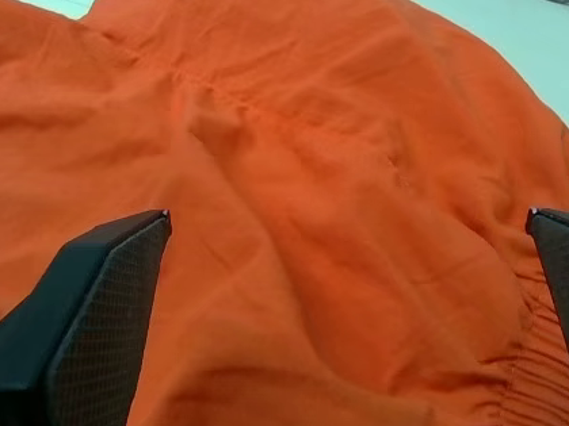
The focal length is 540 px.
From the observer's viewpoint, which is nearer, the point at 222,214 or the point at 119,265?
the point at 119,265

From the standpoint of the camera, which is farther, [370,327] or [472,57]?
[472,57]

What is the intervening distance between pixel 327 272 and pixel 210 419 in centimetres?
5.8

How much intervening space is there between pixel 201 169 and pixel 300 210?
40 mm

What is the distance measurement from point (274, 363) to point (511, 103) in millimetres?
144

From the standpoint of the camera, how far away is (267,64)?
9.46 inches

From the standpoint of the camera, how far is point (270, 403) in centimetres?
12.6

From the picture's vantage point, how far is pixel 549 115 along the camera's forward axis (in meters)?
0.203

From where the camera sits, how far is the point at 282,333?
13.6 cm

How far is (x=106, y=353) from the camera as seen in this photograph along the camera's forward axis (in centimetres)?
7.3

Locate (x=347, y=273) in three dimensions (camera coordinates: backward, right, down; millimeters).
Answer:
(-162, 19, 18)

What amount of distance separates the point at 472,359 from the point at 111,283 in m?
0.100

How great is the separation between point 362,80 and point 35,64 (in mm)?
161

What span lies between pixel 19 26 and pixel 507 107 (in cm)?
23.7

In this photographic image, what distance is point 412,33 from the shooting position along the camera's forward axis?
0.724 ft

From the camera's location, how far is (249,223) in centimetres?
17.1

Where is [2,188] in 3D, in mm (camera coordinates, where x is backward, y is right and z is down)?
(-206, -109, -9)

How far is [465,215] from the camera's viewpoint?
17.6cm

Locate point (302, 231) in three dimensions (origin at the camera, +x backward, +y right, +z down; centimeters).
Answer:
(-17.6, 0.6, 0.6)

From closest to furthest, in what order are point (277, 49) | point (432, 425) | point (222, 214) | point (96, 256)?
point (96, 256) → point (432, 425) → point (222, 214) → point (277, 49)

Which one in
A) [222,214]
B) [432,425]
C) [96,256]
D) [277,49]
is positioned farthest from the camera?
[277,49]

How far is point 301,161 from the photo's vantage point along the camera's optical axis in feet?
0.669
